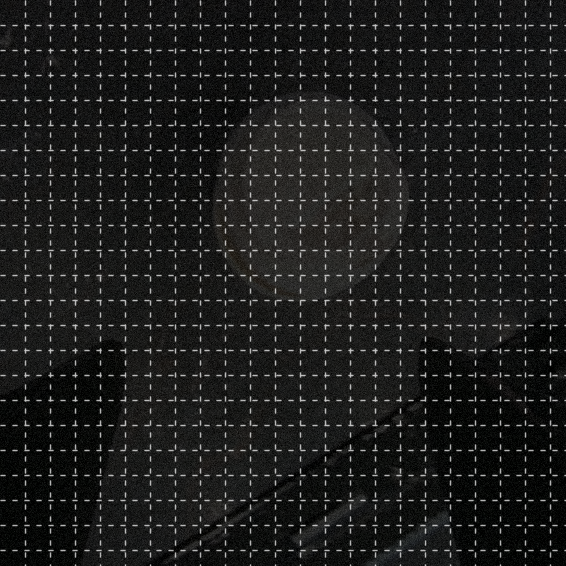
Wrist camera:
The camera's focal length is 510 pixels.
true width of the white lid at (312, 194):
0.09 m
